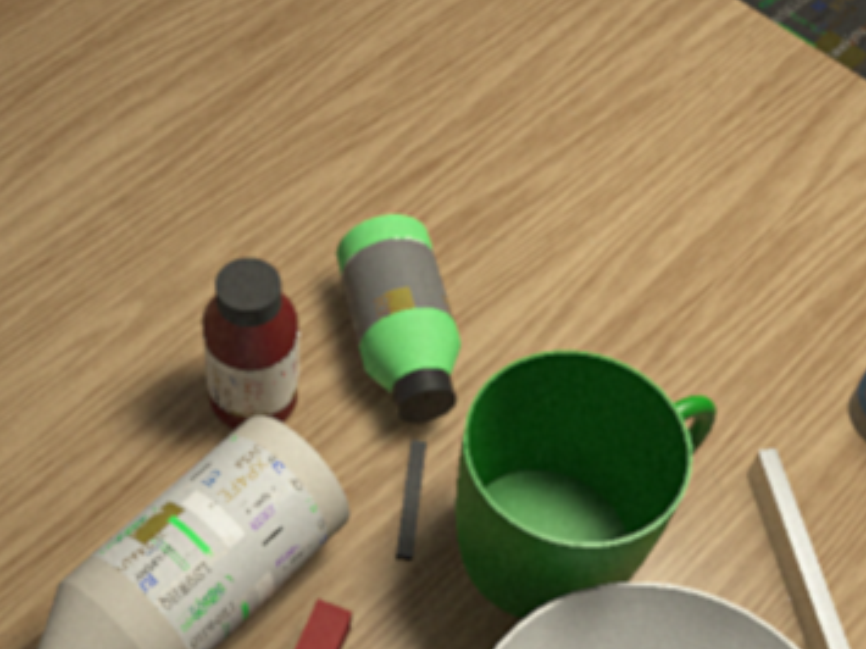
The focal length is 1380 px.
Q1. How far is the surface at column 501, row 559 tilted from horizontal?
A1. 87 degrees

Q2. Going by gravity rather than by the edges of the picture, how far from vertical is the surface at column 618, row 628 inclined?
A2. 32 degrees

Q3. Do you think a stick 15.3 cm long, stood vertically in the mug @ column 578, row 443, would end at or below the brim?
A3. No

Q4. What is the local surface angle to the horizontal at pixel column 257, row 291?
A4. 1 degree

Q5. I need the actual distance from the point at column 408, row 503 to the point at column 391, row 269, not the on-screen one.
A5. 11.7 cm

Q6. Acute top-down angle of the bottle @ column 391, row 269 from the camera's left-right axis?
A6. 76 degrees

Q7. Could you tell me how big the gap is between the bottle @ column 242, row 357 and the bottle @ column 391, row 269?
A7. 3.2 cm

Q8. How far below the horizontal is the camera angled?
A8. 53 degrees

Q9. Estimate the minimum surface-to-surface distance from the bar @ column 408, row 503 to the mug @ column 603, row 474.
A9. 2.0 cm

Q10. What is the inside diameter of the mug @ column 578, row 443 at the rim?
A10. 9.4 cm

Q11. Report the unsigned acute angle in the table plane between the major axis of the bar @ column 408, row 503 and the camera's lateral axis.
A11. 84 degrees

